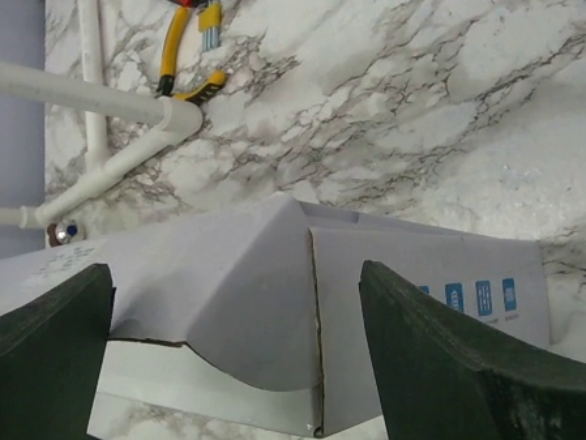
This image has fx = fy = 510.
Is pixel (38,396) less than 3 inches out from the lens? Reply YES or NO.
NO.
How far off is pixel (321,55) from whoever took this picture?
Depth: 42.0 centimetres.
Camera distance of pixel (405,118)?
About 36.7 centimetres.
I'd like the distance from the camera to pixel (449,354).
Estimated at 8.4 centimetres.
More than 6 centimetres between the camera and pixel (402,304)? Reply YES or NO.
YES.
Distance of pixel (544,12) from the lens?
Its depth is about 30.7 centimetres.
